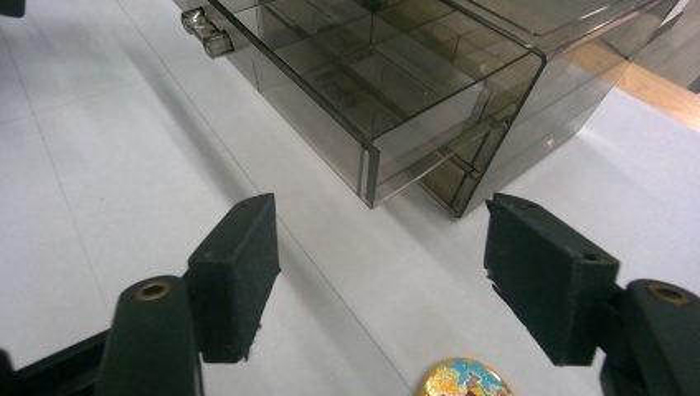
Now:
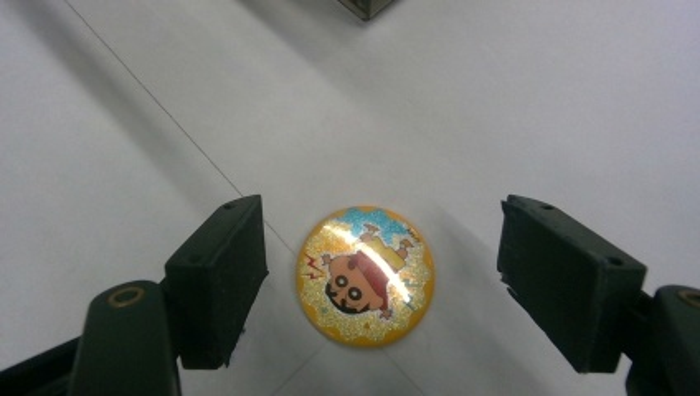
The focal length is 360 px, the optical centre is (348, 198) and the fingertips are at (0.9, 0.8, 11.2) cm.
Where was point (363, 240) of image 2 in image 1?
[469, 386]
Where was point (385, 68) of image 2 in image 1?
[471, 253]
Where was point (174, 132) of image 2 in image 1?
[319, 280]
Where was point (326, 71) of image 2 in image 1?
[429, 249]
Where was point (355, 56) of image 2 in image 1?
[450, 241]
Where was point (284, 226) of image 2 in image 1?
[403, 367]
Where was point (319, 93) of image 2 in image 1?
[426, 264]
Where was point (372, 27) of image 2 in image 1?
[460, 222]
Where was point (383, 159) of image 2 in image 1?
[475, 321]
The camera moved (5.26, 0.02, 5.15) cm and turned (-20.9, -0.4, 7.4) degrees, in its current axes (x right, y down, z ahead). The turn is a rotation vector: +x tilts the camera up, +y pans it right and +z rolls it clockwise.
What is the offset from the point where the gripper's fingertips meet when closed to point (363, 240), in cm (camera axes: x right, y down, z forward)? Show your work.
Match in image 1: (469, 386)
Lens distortion: small
Corrected for the turn = (469, 386) rotated by (20.9, 0.4, -7.4) degrees = (472, 226)
Disparity in x = 472 - 363 = 109 px
Pixels from centre = 472 - 348 = 124 px
Depth = (focal length * move right - pixels from centre * move ahead) / disparity = (360 * 5.26 - 124 * 5.15) / 109 = (1893.6 - 638.6) / 109 = 1255 / 109 = 11.5 cm
Right of the camera = (x - centre x) * depth / focal length = (363 - 348) * 11.5 / 360 = 0.5 cm
Down from the camera = (y - centre y) * depth / focal length = (240 - 198) * 11.5 / 360 = 1.3 cm
Offset = (right, down, depth) - fingertips = (0.5, 1.3, 11.5) - (0.9, 0.8, 11.2) = (-0.4, 0.5, 0.3) cm
Would the fingertips close on that exact spot? yes
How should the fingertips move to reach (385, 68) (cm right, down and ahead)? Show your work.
Match in image 1: (471, 253)
Lens distortion: small
Corrected for the turn = (471, 253) rotated by (20.9, 0.4, -7.4) degrees = (474, 103)
Disparity in x = 474 - 385 = 89 px
Pixels from centre = 474 - 348 = 126 px
Depth = (focal length * move right - pixels from centre * move ahead) / disparity = (360 * 5.26 - 126 * 5.15) / 89 = (1893.6 - 648.9) / 89 = 1244.7 / 89 = 14.0 cm
Right of the camera = (x - centre x) * depth / focal length = (385 - 348) * 14.0 / 360 = 1.4 cm
Down from the camera = (y - centre y) * depth / focal length = (68 - 198) * 14.0 / 360 = -5.1 cm
Offset = (right, down, depth) - fingertips = (1.4, -5.1, 14.0) - (0.9, 0.8, 11.2) = (0.5, -5.9, 2.8) cm
Would the fingertips close on that exact spot? no
